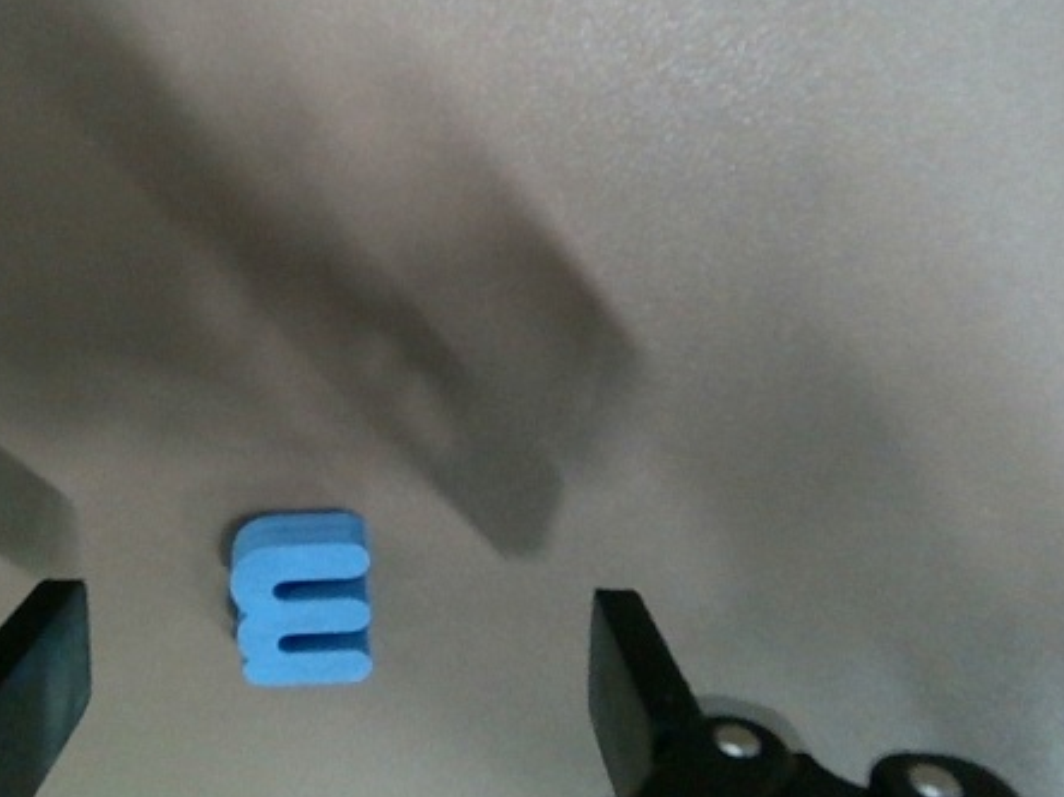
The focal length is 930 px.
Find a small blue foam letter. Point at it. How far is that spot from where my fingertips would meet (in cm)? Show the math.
Where the fingertips would meet: at (340, 640), depth ≈ 16.4 cm
Small blue foam letter: at (299, 565), depth ≈ 15.9 cm
Ahead = object depth − fingertip depth = 15.9 − 16.4 = -0.5 cm
Right of the fingertips ≈ -0.7 cm
Down from the fingertips ≈ -1.5 cm
Straight-line distance = √(ahead² + right² + down²) = √((-0.5)² + (-0.7)² + (-1.5)²) = 1.7 cm
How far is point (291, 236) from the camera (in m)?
0.133
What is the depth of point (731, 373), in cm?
15.1
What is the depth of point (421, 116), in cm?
12.5
